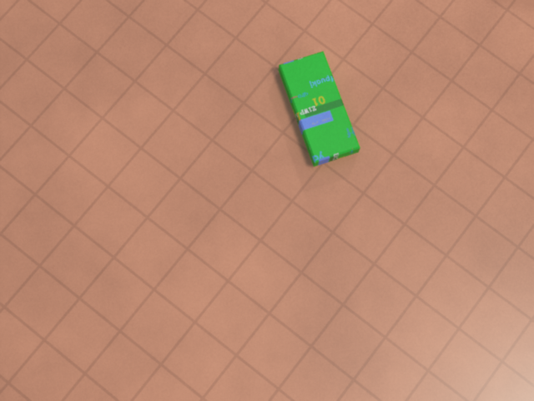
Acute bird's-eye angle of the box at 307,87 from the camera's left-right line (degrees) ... 71
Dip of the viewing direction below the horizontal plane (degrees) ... 76
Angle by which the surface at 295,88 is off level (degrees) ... 0
